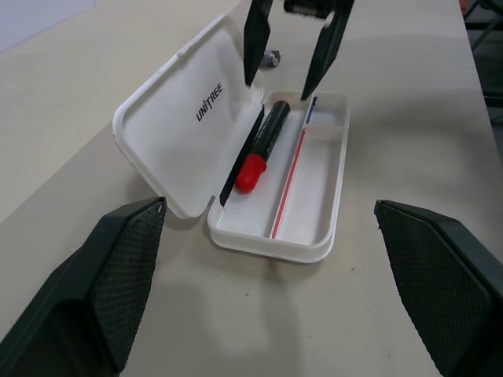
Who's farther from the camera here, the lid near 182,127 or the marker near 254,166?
the marker
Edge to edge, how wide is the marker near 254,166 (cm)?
1.6 cm
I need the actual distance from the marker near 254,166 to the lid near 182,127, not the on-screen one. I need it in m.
0.065 m
